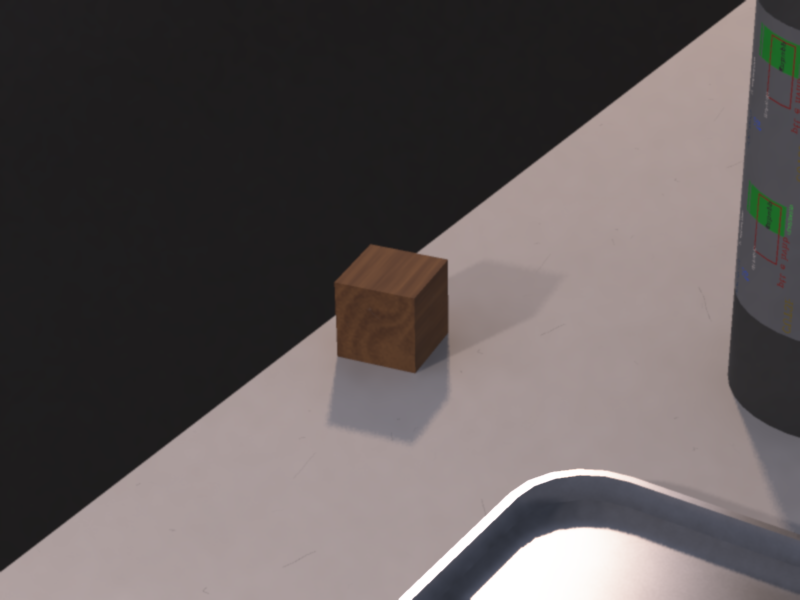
> At what distance from the camera does the point at (739, 18) appear? [cm] Answer in a sentence.
The depth is 108.3 centimetres.
> At what distance from the camera does the block at (392, 308) appear? [cm] Answer in a sentence.
The depth is 76.0 centimetres.
> At what distance from the camera does the point at (67, 531) appear? [cm] Answer in a sentence.
The depth is 68.5 centimetres.
> At what distance from the camera does the point at (376, 197) appear? [cm] Answer in a sentence.
The depth is 127.5 centimetres.
> At what distance from the camera does the point at (103, 42) appear? [cm] Answer in a sentence.
The depth is 100.2 centimetres.
